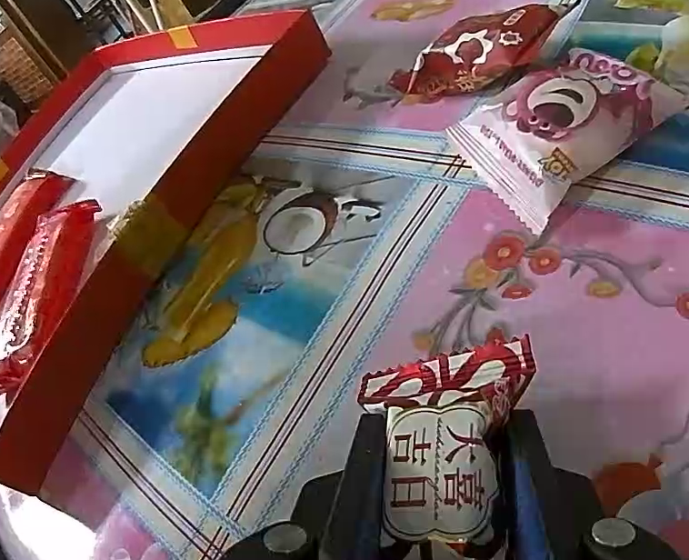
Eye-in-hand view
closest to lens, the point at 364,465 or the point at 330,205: the point at 364,465
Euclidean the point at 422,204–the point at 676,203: 83 millimetres
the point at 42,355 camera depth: 191 millimetres
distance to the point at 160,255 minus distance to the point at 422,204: 44 millimetres
